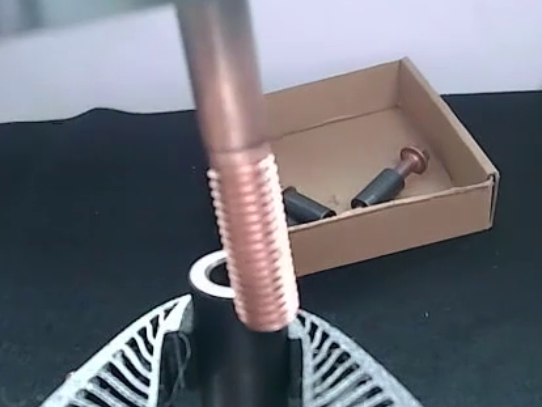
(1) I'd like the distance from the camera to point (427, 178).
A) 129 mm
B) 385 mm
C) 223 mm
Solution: B
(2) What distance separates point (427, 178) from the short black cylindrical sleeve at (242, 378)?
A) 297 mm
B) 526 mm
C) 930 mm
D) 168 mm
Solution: A
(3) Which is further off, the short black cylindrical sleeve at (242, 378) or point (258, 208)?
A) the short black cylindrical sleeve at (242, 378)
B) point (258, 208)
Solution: A
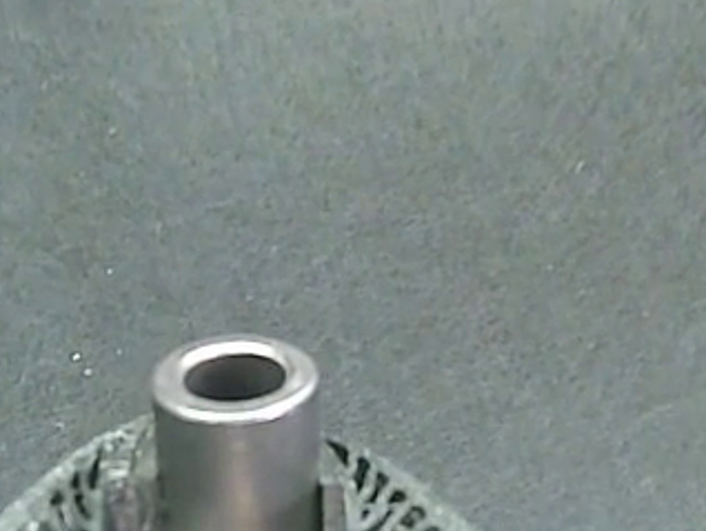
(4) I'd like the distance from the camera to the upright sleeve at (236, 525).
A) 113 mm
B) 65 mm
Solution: A
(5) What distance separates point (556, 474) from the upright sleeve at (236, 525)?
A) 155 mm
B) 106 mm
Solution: A
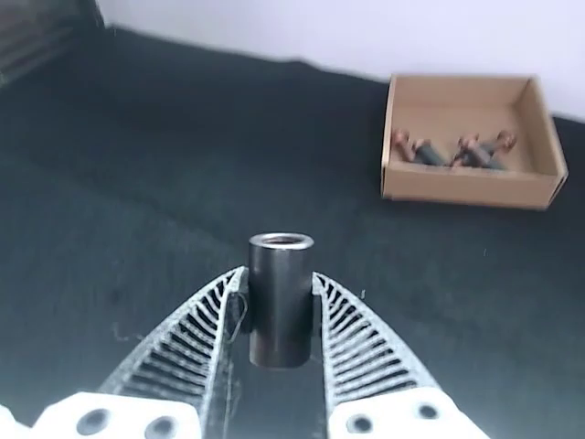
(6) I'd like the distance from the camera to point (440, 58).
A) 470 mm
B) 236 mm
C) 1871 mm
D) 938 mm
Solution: A
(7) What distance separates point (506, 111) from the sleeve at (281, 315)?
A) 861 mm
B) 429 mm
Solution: B
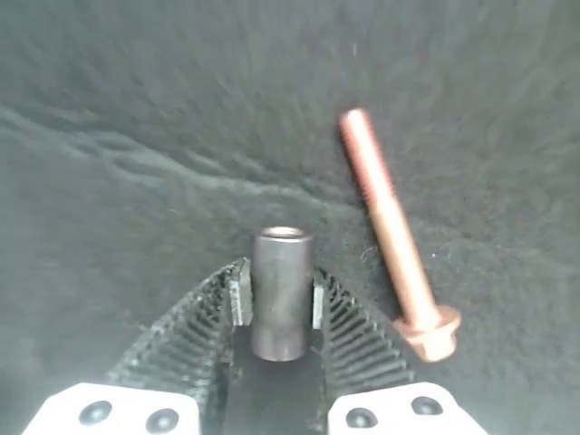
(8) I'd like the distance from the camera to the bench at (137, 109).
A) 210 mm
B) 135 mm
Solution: B
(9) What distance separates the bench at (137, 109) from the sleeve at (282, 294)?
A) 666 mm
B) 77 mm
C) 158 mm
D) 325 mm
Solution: B
